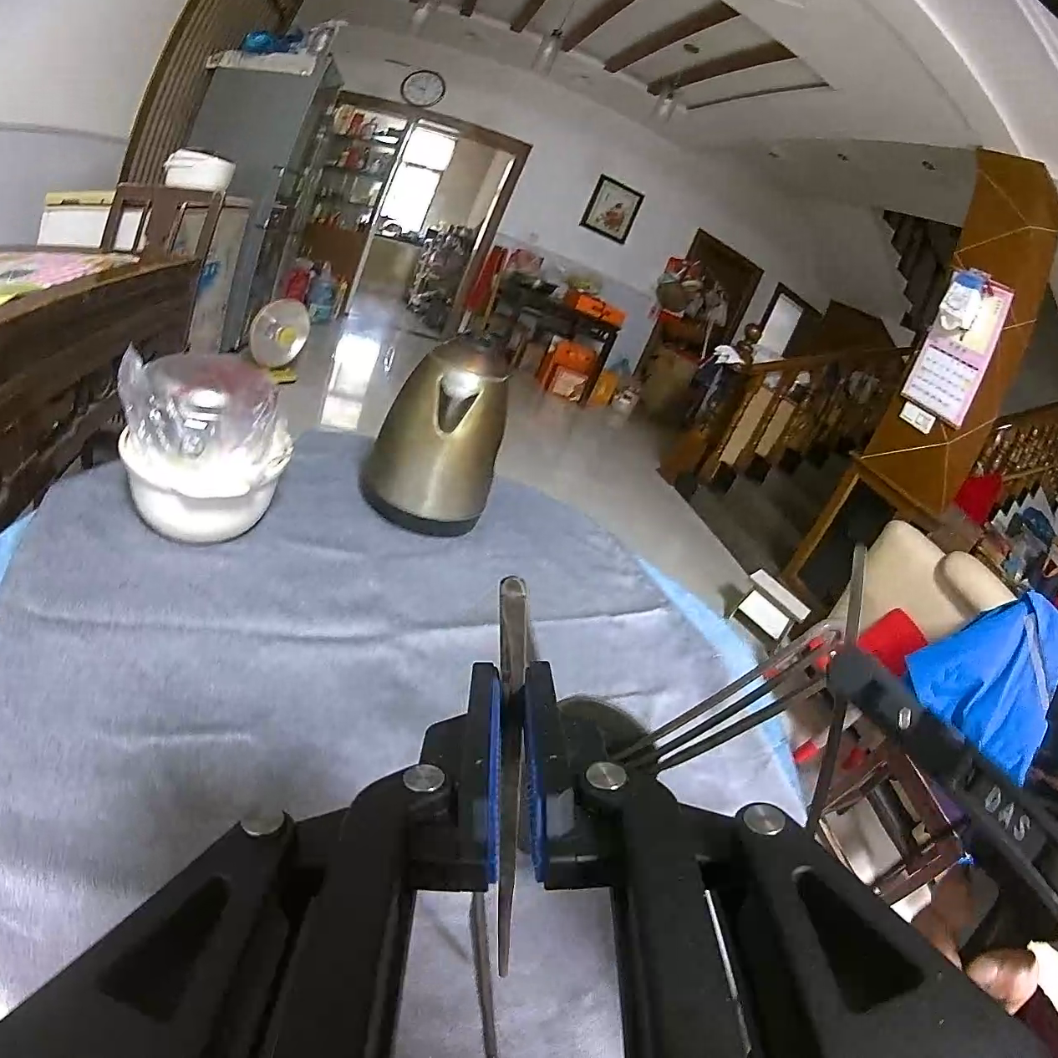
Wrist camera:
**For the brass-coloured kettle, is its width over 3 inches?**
yep

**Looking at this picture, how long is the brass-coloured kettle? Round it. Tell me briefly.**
I'd guess 9 inches.

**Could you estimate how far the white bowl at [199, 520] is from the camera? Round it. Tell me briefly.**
The depth is 17 inches.

